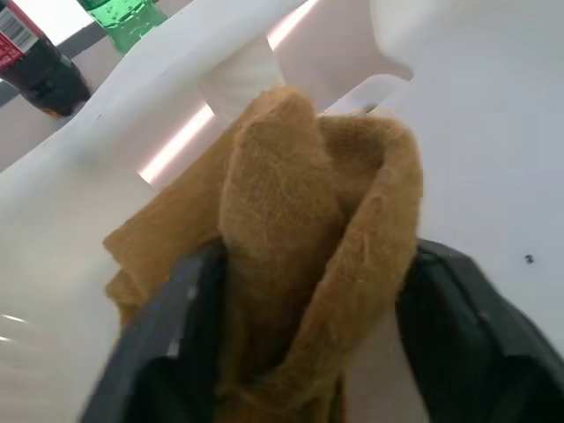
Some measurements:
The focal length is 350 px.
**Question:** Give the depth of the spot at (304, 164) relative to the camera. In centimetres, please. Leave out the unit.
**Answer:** 8.1

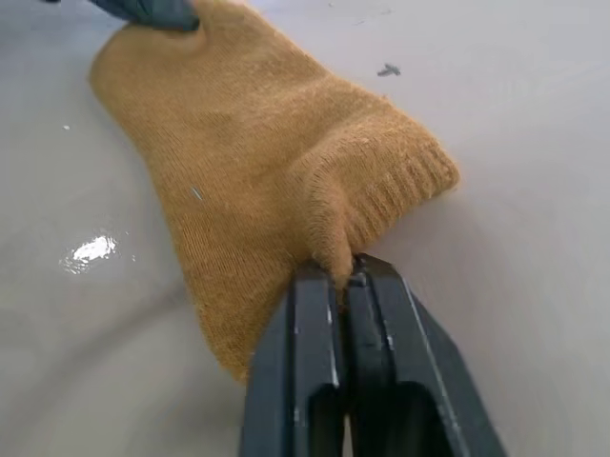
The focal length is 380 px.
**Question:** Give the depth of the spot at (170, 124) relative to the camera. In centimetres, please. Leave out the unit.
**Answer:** 13.1

